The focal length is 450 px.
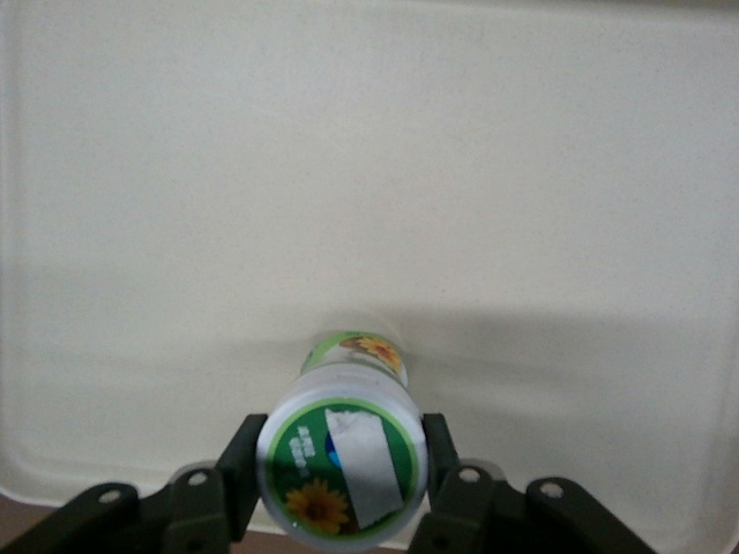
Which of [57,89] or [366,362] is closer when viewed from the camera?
[366,362]

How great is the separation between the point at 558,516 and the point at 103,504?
96mm

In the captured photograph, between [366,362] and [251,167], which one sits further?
[251,167]

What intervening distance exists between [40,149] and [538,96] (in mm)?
239

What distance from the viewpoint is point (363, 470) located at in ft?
0.436

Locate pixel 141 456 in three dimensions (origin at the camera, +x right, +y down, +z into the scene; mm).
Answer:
(-122, 94, 231)

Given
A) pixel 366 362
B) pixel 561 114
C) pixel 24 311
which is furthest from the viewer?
pixel 24 311

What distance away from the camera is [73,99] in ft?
0.693

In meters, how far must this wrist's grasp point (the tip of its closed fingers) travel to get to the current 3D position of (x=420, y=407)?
0.076

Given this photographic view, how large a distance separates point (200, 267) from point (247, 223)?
0.032 m

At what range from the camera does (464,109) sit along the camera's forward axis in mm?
204

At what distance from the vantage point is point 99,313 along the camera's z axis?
22.3 centimetres

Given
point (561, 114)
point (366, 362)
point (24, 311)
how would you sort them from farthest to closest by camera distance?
point (24, 311) → point (561, 114) → point (366, 362)

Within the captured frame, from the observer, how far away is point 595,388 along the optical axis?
0.217 m

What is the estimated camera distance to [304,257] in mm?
216

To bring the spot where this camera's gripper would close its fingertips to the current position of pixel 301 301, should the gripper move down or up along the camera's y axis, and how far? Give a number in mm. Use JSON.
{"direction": "up", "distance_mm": 41}

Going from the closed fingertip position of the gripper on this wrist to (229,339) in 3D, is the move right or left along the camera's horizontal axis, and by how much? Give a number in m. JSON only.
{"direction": "left", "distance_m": 0.063}

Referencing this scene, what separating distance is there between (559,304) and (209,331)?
0.172m

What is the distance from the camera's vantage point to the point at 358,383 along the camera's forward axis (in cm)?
13.5

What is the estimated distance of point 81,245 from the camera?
0.720 feet

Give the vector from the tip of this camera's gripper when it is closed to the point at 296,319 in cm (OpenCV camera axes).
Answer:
(-2.9, -3.3, 6.4)

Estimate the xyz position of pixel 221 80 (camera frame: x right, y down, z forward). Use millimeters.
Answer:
(-72, -93, 207)

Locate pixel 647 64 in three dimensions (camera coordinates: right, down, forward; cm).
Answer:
(12.2, -9.6, 19.8)

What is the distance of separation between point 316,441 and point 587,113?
18.2cm

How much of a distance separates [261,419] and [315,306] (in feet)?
0.277

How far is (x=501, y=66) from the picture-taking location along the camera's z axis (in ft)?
0.660
